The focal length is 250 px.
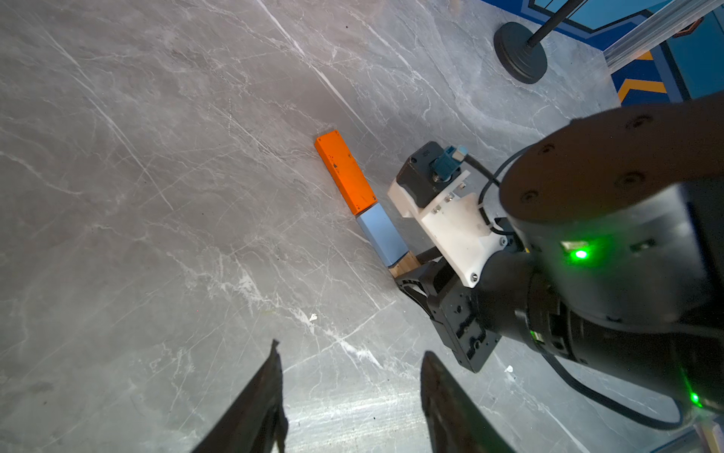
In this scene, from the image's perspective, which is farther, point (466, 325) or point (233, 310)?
point (233, 310)

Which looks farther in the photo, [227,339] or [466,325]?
[227,339]

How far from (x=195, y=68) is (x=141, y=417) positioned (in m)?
0.30

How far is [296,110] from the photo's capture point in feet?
0.96

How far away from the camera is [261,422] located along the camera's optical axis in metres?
0.07

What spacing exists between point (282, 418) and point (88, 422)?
0.20 meters

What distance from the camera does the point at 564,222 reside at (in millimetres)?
102

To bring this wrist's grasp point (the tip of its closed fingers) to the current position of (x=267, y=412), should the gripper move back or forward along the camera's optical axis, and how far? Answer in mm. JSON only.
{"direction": "back", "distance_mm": 27}

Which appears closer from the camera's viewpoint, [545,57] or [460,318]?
[460,318]

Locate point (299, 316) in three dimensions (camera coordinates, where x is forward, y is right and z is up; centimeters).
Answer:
(24.1, -5.2, -8.3)

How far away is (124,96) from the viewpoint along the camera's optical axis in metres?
0.23

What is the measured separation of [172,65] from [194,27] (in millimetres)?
54

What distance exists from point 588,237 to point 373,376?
21.7cm

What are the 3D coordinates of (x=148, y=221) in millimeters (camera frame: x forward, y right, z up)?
(219, -178, 1)

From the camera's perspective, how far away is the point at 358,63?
34.1 cm

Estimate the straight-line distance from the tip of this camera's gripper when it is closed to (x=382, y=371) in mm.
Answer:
184

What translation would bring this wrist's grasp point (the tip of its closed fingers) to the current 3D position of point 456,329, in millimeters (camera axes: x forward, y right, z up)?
(96, 77, -25)

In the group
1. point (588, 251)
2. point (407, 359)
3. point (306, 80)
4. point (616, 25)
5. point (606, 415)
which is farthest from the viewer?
point (616, 25)

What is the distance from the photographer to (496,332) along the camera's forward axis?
0.19 metres

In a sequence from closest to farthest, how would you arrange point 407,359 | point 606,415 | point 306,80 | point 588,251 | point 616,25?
point 588,251, point 407,359, point 306,80, point 606,415, point 616,25

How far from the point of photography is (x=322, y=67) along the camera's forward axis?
1.048 ft

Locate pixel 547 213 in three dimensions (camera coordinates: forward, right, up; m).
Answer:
(0.109, 0.083, 0.004)

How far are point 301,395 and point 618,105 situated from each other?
82.7cm

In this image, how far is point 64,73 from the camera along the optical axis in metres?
0.22

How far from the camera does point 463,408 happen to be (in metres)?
0.07

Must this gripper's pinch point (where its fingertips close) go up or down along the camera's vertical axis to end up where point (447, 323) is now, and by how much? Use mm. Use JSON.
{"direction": "down", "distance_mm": 20}

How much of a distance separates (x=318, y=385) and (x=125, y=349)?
0.16 metres
